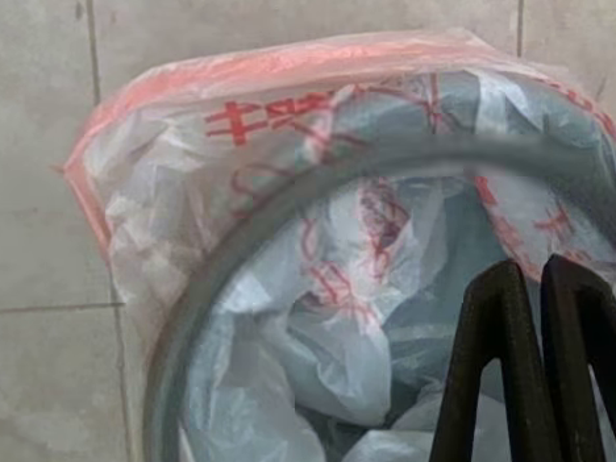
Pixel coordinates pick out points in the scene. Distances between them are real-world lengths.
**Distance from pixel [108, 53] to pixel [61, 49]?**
approx. 29 mm

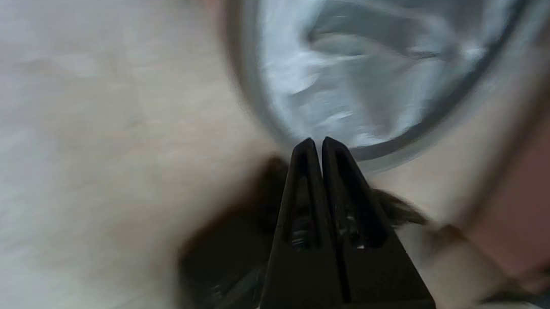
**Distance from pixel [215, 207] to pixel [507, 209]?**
approx. 1152 mm

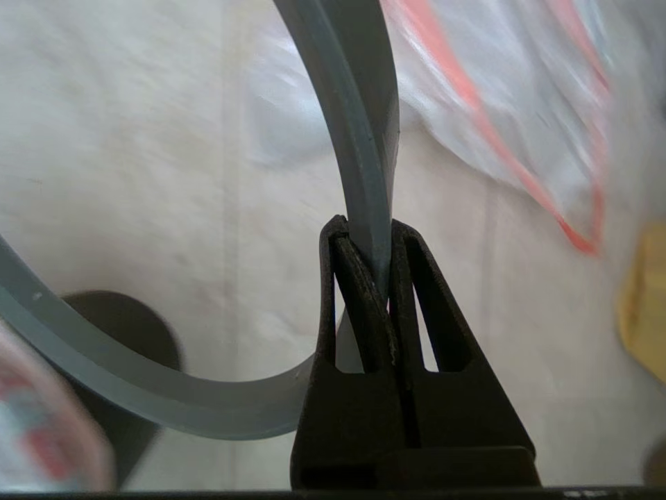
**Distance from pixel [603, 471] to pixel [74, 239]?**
approx. 695 mm

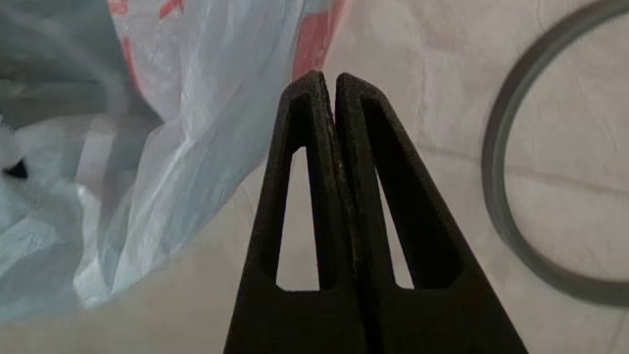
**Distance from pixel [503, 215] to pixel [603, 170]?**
approx. 84 mm

